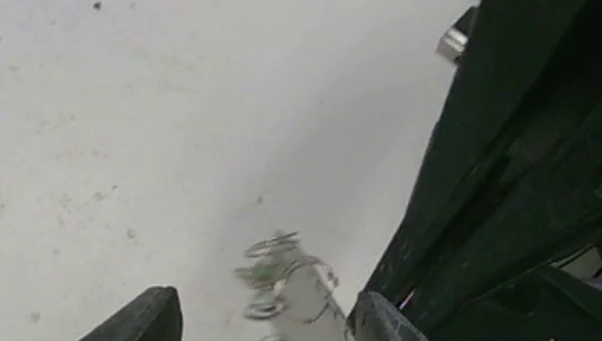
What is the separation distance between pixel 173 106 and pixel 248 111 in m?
0.055

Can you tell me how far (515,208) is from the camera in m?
0.170

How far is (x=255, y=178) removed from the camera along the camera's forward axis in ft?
1.630

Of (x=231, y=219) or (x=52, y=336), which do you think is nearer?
(x=52, y=336)

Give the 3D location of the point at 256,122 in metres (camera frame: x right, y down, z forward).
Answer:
(-0.032, -0.034, 0.529)

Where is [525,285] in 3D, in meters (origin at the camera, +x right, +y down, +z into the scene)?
(0.153, 0.078, 0.489)

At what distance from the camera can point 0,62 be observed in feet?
1.648

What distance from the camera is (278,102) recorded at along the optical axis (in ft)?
1.798

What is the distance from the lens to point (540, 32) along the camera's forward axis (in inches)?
6.11

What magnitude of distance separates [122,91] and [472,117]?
384 mm

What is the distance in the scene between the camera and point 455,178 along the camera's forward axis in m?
0.176

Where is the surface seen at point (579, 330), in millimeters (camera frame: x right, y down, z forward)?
(189, 108, 486)

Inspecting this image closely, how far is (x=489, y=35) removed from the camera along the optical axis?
162mm

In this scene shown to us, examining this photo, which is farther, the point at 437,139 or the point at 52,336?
the point at 52,336

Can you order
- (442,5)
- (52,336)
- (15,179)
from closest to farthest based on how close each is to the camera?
(52,336) → (15,179) → (442,5)

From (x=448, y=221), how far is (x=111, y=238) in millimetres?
303

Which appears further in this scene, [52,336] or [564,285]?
[564,285]

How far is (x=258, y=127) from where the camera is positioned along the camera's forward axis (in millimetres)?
527

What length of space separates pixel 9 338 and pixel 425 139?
331 mm

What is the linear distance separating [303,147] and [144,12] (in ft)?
0.554

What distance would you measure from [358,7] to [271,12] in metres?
0.083

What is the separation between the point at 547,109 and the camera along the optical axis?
17.7cm

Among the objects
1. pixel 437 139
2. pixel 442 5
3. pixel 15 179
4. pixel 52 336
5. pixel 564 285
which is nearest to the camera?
pixel 437 139
